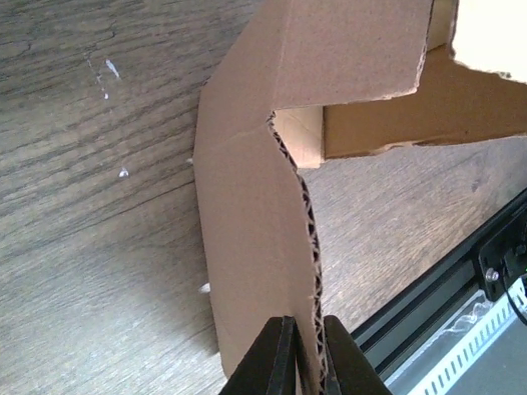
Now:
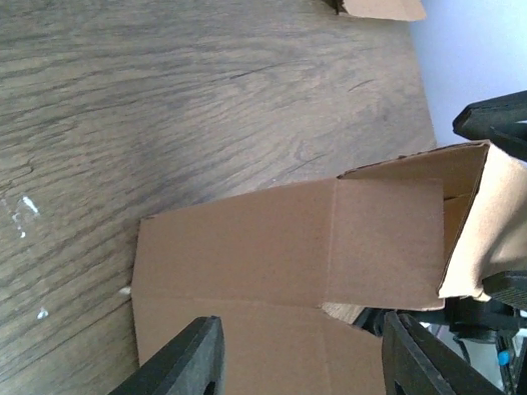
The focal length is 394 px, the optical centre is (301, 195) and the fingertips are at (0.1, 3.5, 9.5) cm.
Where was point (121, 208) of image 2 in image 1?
[198, 83]
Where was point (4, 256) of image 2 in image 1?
[90, 113]
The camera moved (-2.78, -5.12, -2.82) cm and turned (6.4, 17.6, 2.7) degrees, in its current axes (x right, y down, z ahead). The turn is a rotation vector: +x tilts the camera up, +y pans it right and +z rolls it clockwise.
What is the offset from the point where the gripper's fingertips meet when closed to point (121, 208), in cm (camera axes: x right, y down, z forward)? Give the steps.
Match in image 1: (198, 83)
Lens distortion: small
Without the rotation = (198, 83) rotated by (-6.4, -17.6, -2.7) degrees = (52, 126)
Parallax in y = 126 - 208 = -82 px
Pixels from centre = 126 - 195 = -69 px
Depth = (focal length * move down - pixels from centre * move ahead) / parallax = (394 * (-5.12) - (-69) * (-2.82)) / (-82) = (-2017.28 - 194.58) / (-82) = -2211.86 / (-82) = 27.0 cm
Right of the camera = (x - centre x) * depth / focal length = (121 - 301) * 27.0 / 394 = -12.3 cm
Down from the camera = (y - centre y) * depth / focal length = (208 - 195) * 27.0 / 394 = 0.9 cm
From the fingertips = (right, down, depth) - fingertips = (-12.3, 0.9, 27.0) - (0.1, 3.5, 9.5) = (-12.4, -2.6, 17.5) cm
Is that point where the fingertips would close? no
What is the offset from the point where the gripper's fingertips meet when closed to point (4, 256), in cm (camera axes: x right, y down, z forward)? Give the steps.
Match in image 1: (90, 113)
Lens distortion: small
Without the rotation = (90, 113) rotated by (-6.4, -17.6, -2.7) degrees = (-101, 159)
Parallax in x = -101 - 4 = -105 px
Pixels from centre = -101 - 301 = -402 px
Depth = (focal length * move right - pixels from centre * move ahead) / parallax = (394 * (-2.78) - (-402) * (-2.82)) / (-105) = (-1095.32 - 1133.64) / (-105) = -2228.96 / (-105) = 21.2 cm
Right of the camera ≈ -16.2 cm
Down from the camera ≈ 3.3 cm
From the fingertips = (right, down, depth) - fingertips = (-16.2, 3.3, 21.2) - (0.1, 3.5, 9.5) = (-16.3, -0.2, 11.7) cm
Is that point where the fingertips would close? no
